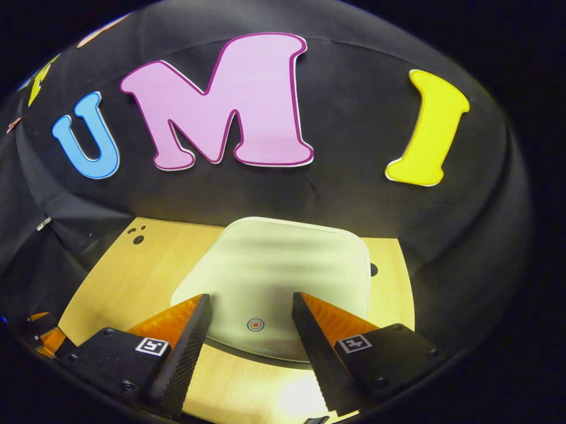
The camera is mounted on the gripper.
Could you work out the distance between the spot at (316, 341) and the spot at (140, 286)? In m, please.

They're about 0.589 metres apart.

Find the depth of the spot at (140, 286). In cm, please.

The camera is 41.6 centimetres from the spot at (140, 286).

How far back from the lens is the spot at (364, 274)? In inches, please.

Its depth is about 7.7 inches.

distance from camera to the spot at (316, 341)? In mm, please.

Roughly 82 millimetres.

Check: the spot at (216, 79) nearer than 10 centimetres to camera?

No

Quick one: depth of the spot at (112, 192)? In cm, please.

Close to 47.1 centimetres.

